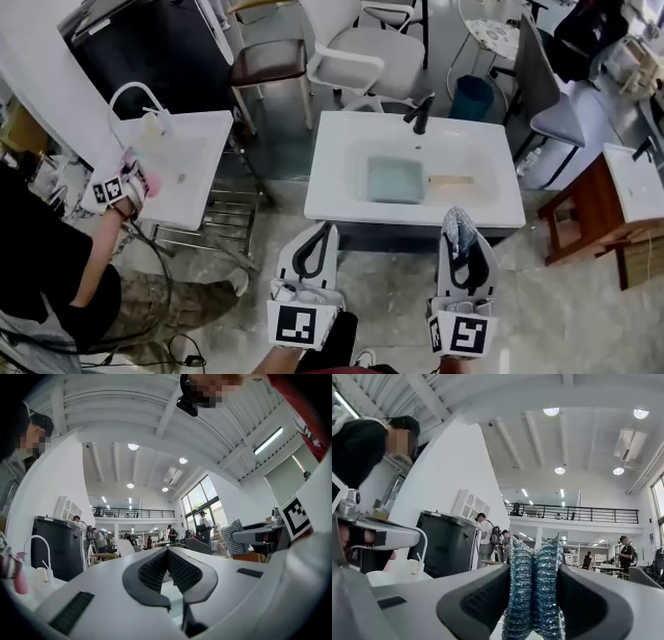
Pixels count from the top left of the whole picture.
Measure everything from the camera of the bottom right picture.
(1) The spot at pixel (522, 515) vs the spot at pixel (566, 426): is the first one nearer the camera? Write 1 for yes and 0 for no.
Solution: 0
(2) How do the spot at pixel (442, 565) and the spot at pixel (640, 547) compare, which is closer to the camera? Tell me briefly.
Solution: The spot at pixel (442, 565), I think.
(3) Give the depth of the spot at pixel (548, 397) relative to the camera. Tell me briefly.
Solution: Roughly 1.02 m.
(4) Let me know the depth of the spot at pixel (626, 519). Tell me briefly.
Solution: About 4.05 m.
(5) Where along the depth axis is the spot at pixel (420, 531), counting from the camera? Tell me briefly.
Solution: Roughly 0.92 m from the viewpoint.
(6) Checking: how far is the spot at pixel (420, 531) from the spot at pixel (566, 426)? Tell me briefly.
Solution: Estimated: 5.84 m.
